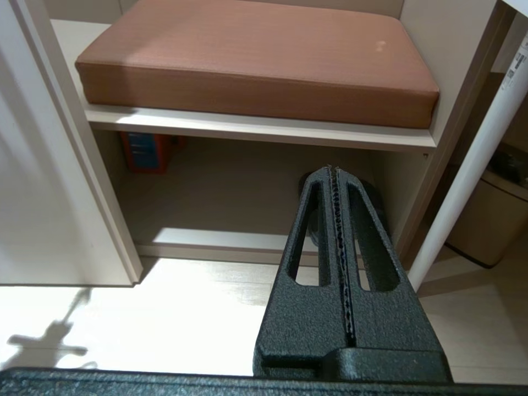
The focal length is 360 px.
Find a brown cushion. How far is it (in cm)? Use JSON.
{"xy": [250, 58], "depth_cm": 68.4}
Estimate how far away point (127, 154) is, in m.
1.043
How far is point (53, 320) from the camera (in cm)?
80.4
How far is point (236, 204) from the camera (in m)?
1.029
